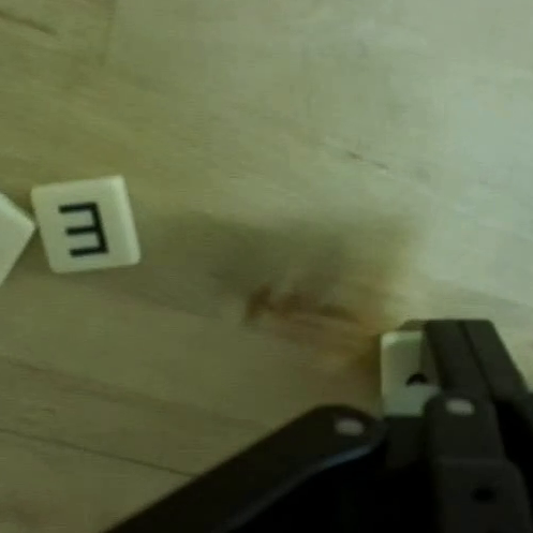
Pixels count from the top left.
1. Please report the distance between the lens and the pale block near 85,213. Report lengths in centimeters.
16.2 cm.
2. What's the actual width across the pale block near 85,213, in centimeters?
2.0 cm.
